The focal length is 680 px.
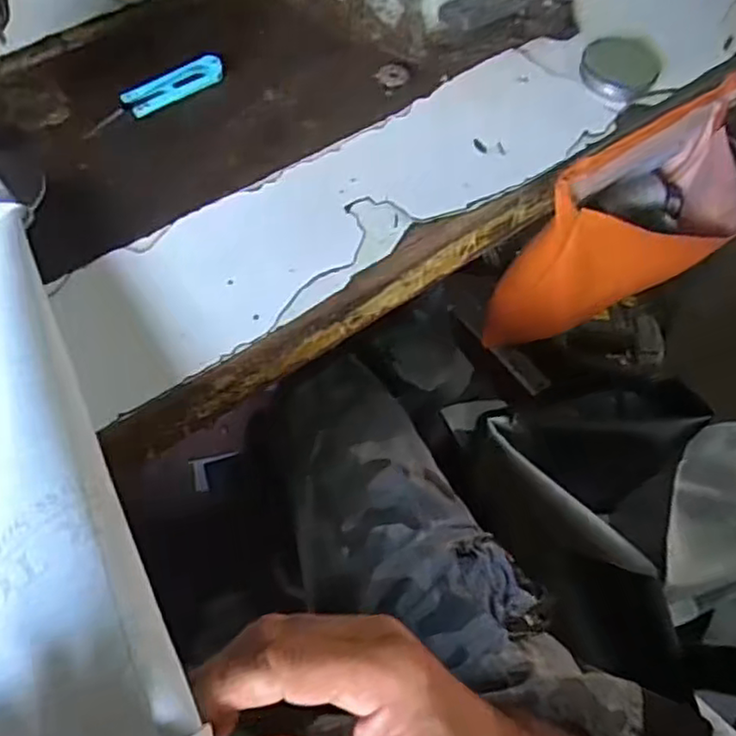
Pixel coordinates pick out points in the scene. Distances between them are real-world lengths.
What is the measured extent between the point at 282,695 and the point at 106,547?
8.7 centimetres

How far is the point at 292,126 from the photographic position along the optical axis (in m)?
0.455

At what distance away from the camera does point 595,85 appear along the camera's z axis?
0.485m

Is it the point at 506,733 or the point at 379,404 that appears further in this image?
the point at 379,404

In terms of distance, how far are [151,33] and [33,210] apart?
17.2 cm

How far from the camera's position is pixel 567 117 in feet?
1.547

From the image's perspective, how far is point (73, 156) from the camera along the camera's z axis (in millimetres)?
426

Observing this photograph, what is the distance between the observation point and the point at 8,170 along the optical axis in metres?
0.413

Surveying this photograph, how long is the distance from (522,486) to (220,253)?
60.0cm

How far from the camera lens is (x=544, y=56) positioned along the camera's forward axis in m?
0.493

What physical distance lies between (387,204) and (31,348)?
0.219 m

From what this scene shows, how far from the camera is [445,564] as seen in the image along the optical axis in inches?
19.53

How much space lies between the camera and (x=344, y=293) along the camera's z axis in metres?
0.391

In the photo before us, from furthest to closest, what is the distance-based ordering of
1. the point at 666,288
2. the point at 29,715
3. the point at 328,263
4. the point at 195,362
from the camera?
1. the point at 666,288
2. the point at 328,263
3. the point at 195,362
4. the point at 29,715

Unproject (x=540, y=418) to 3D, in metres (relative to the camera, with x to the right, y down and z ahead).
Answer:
(0.289, 0.085, 1.137)

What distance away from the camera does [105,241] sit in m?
0.392

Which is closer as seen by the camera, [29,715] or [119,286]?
[29,715]

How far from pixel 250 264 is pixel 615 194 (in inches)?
13.04

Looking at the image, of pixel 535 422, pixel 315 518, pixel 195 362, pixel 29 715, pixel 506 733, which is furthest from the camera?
pixel 535 422

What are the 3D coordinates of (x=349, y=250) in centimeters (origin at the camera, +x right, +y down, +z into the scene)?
(-1.1, -7.0, 40.1)

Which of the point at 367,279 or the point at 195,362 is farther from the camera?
the point at 367,279

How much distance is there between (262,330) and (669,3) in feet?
1.509

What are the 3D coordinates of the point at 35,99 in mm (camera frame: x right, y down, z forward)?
(-217, -175, 444)
